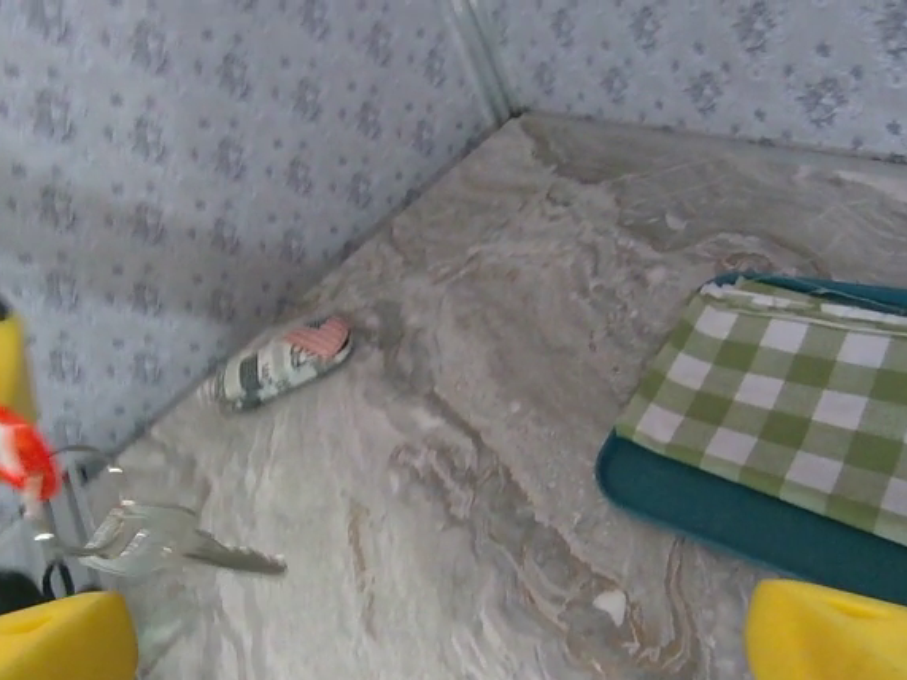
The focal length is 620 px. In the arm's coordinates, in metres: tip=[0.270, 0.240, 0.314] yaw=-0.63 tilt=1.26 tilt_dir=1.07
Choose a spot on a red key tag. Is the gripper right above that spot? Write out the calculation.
Red key tag: at (23, 461)
Where the gripper would land: below the image
Offset right in the image ≈ -0.080 m
Offset up in the image ≈ 0.037 m
Image right, in the arm's axes = (cos(yaw), sin(yaw)) = (cos(-0.63), sin(-0.63)) = (0.808, -0.589)
Image up, in the arm's axes = (-sin(yaw), cos(yaw)) = (0.589, 0.808)
Move = offset right × image right + offset up × image up = -0.080 × (0.808, -0.589) + 0.037 × (0.589, 0.808) = (-0.043, 0.077) m
Target = tip + move = (0.270, 0.240) + (-0.043, 0.077) = (0.227, 0.317) m
Length of the move = √((-0.043)² + 0.077²) = 0.088 m
Lined up (within 0.02 m)? 0.088 ≥ 0.02, so no
